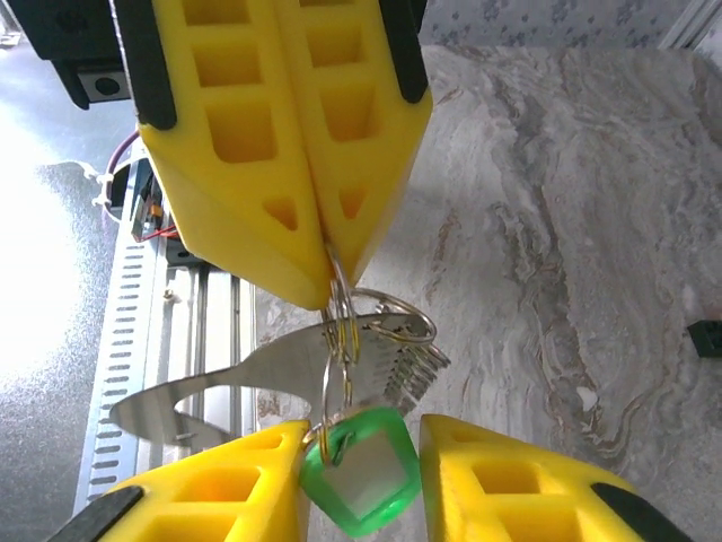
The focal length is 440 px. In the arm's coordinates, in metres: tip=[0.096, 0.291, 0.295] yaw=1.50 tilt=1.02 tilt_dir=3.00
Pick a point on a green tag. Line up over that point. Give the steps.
Green tag: at (363, 474)
Spot straight below the gripper: (367, 438)
Offset right in the picture ≈ -0.001 m
Offset up in the picture ≈ -0.008 m
Picture right, in the arm's axes = (cos(yaw), sin(yaw)) = (cos(1.50), sin(1.50)) = (0.071, 0.997)
Picture up, in the arm's axes = (-sin(yaw), cos(yaw)) = (-0.997, 0.071)
Move = offset right · picture right + offset up · picture up = -0.001 · (0.071, 0.997) + (-0.008) · (-0.997, 0.071) = (0.008, -0.002) m
New position = tip + move = (0.096, 0.291) + (0.008, -0.002) = (0.104, 0.289) m
Distance to move = √(0.008² + (-0.002)²) = 0.008 m
Lined up to begin with (within 0.02 m)? 0.008 < 0.02, so yes
